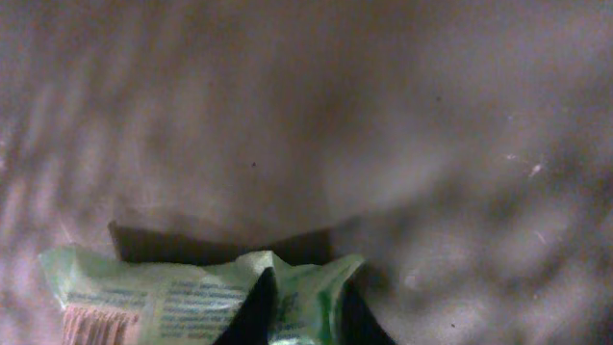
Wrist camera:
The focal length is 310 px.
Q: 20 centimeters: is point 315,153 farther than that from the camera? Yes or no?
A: no
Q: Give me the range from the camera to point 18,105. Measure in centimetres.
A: about 10.8 centimeters
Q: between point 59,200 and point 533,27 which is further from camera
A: point 59,200
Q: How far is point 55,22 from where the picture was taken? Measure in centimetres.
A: about 10.0 centimeters
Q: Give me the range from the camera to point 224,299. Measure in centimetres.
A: about 10.1 centimeters
